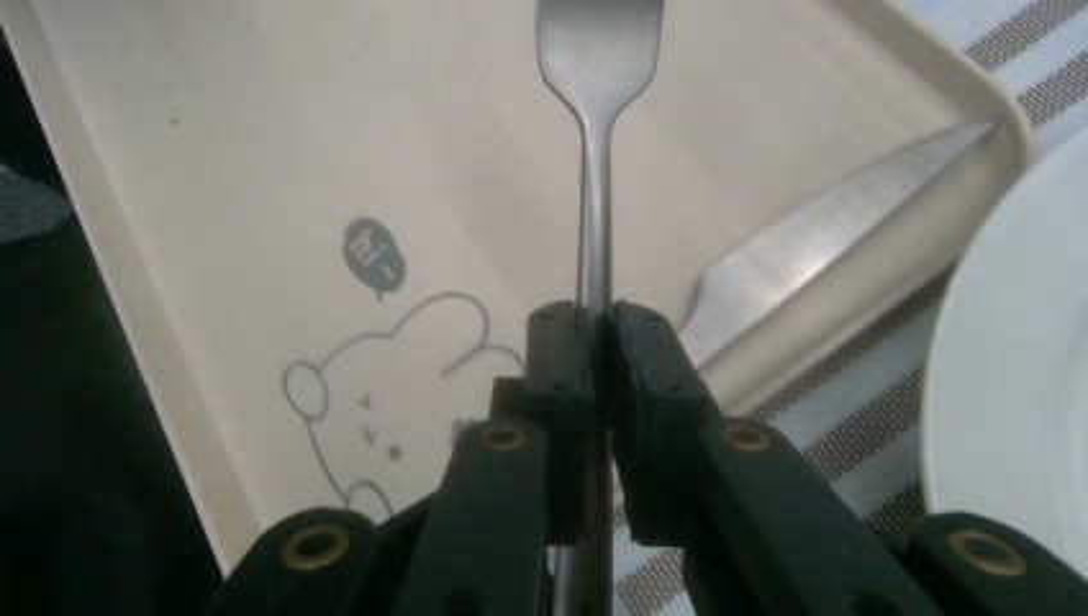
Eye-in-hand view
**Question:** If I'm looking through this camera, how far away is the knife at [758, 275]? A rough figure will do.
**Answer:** Around 7 in.

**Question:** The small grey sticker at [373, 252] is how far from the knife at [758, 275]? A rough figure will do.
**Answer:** Around 5 in.

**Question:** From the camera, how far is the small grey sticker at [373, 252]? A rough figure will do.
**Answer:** Around 8 in.

